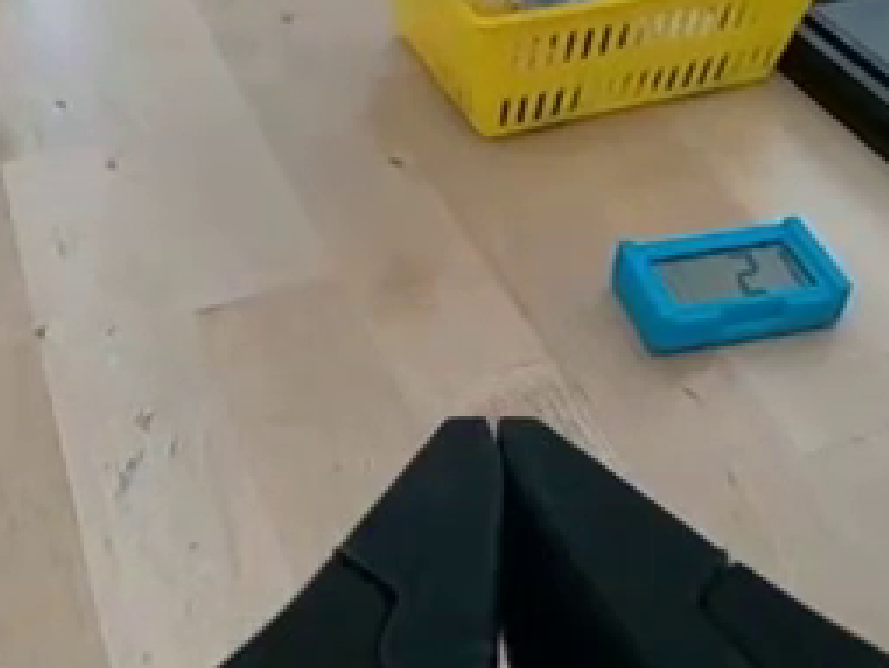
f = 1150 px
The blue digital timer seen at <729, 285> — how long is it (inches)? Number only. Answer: 2.6
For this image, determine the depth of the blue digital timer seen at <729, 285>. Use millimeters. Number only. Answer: 345
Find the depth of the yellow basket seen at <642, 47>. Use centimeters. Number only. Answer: 41.2
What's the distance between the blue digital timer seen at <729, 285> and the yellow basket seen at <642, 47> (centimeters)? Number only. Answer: 10.9
